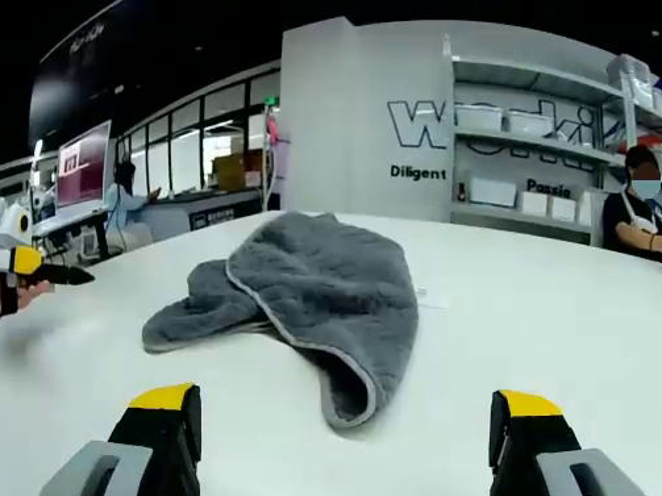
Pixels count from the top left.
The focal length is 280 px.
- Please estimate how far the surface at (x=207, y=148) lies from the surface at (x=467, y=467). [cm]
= 479.0
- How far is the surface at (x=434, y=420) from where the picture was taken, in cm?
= 15.9
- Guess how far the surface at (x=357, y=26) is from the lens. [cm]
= 220.4
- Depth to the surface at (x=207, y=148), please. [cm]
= 403.0
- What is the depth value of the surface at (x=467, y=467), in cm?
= 11.5
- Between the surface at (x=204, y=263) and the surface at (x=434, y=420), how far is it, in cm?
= 29.7
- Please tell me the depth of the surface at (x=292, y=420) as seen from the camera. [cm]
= 16.7
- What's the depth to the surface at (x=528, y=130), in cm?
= 164.5
